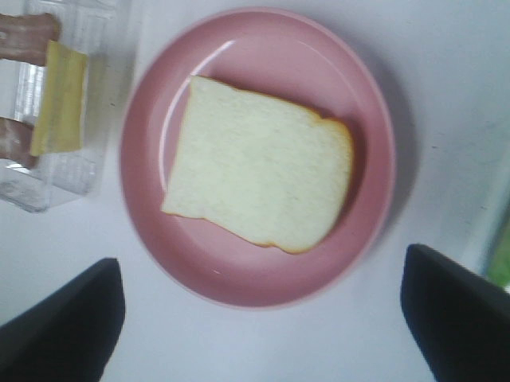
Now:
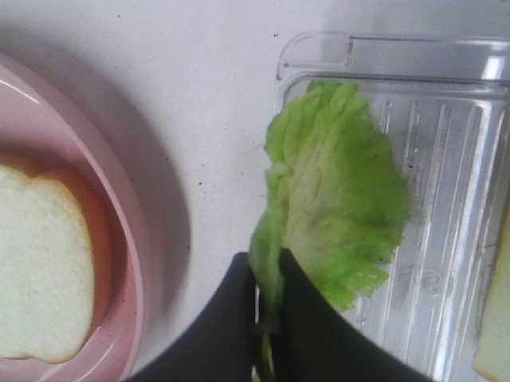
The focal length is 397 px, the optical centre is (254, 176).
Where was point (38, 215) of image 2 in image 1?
[318, 143]
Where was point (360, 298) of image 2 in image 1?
out of view
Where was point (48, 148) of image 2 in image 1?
[325, 102]
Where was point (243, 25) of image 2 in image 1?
[506, 35]
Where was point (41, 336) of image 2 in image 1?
[289, 231]
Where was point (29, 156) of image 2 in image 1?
[309, 106]
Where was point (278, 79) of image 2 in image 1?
out of view
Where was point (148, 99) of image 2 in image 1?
[410, 79]
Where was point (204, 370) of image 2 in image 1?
on the gripper
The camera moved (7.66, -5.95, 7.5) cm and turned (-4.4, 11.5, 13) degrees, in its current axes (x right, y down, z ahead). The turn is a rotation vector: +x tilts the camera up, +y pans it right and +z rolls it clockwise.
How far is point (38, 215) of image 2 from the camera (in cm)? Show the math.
In image 1: (318, 143)
Lens distortion: small
Without the rotation = (318, 143) rotated by (4.4, -11.5, -13) degrees = (226, 108)
Shift in x = 226 − 38 = 188 px
Pixels from centre = 226 − 254 = -28 px
Depth = (focal length × move right − pixels from centre × move ahead) ÷ shift = (397 × 7.66 − (-28) × 7.5) ÷ 188 = (3041.02 − (-210)) ÷ 188 = 3251.02 ÷ 188 = 17.3 cm
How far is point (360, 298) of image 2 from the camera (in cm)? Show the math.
In image 1: out of view, so can't triangulate
Depth ≈ 18.4 cm
